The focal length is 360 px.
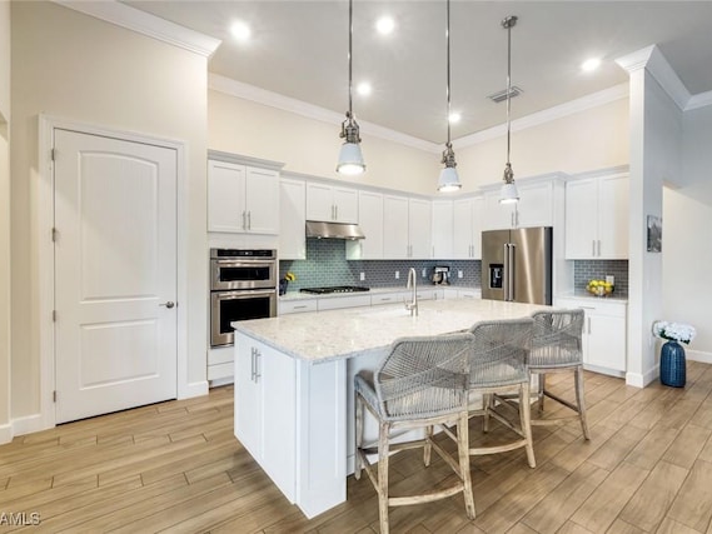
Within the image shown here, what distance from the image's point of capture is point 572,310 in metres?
2.52

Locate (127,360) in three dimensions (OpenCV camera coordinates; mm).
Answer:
(-2013, 825, 3121)

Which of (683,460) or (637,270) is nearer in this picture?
(683,460)

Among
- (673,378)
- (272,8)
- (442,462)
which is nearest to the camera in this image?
(442,462)

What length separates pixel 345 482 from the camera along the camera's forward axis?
2.03 meters

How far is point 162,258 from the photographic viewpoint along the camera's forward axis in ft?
10.8

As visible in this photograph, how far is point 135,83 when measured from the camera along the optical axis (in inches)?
124

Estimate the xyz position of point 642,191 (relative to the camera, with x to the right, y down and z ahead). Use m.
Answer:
(2.98, -0.78, 3.73)

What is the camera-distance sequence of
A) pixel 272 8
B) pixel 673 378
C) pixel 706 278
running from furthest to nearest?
1. pixel 706 278
2. pixel 673 378
3. pixel 272 8

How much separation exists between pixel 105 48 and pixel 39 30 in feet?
1.39

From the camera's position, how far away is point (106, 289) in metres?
3.03

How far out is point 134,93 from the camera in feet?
10.3

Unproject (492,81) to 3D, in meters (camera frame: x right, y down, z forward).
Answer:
(1.63, -2.21, 4.26)

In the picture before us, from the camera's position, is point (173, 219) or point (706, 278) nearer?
point (173, 219)

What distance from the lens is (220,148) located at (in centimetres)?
423

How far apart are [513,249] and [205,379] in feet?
13.4

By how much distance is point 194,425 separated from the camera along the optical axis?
2883 mm

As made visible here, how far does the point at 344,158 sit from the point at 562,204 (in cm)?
364

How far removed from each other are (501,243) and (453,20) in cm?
284

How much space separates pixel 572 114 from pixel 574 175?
1005mm

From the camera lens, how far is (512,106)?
494 cm

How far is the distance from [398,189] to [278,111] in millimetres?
2204

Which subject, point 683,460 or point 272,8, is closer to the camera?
point 683,460
